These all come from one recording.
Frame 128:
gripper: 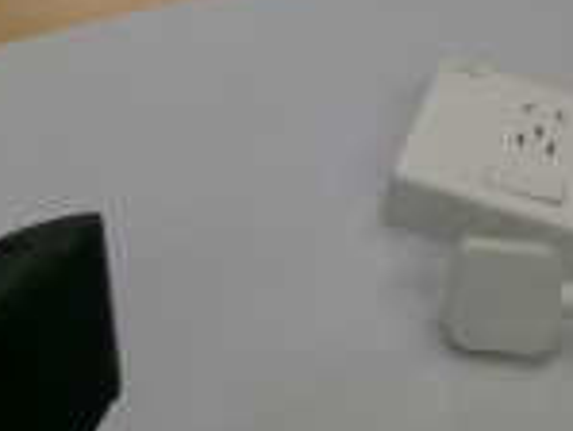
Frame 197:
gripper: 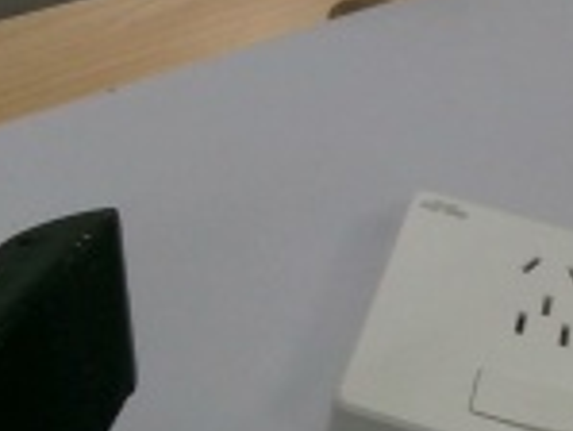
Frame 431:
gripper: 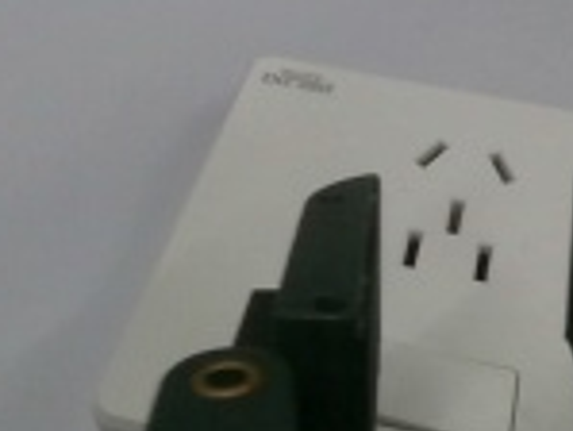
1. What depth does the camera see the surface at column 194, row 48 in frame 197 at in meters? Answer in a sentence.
The scene depth at the surface at column 194, row 48 in frame 197 is 0.394 meters.
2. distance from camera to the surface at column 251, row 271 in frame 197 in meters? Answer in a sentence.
The distance between the camera and the surface at column 251, row 271 in frame 197 comes out to 0.274 meters.
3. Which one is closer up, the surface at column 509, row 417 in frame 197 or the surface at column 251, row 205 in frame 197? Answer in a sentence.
Of the surface at column 509, row 417 in frame 197 and the surface at column 251, row 205 in frame 197, the shallower in depth is the surface at column 509, row 417 in frame 197.
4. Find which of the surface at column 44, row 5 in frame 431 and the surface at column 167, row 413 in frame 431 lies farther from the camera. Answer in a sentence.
Between the surface at column 167, row 413 in frame 431 and the surface at column 44, row 5 in frame 431, the one that lies farther from the camera is the surface at column 44, row 5 in frame 431.
